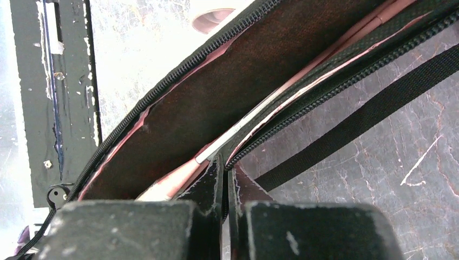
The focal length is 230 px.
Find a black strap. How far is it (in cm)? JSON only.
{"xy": [357, 119], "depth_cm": 26.5}
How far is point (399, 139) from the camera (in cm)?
26.0
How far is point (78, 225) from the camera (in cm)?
3.2
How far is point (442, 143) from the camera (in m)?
0.25
